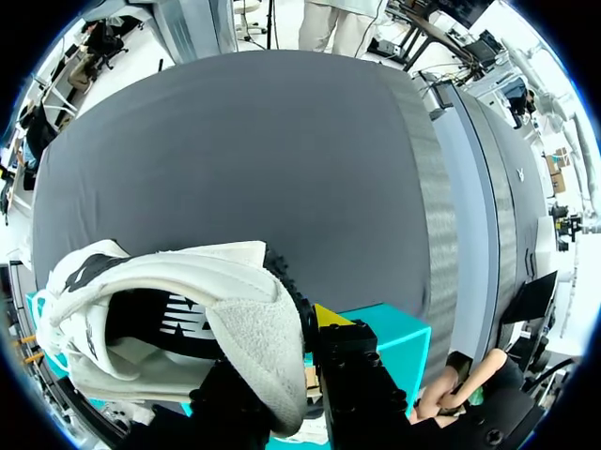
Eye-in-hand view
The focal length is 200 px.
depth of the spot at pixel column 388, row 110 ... 0.394 metres
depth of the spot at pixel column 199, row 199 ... 0.324 metres
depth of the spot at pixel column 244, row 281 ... 0.079 metres
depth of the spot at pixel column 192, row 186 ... 0.324 metres
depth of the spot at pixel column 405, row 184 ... 0.378 metres
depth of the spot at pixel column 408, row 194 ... 0.376 metres
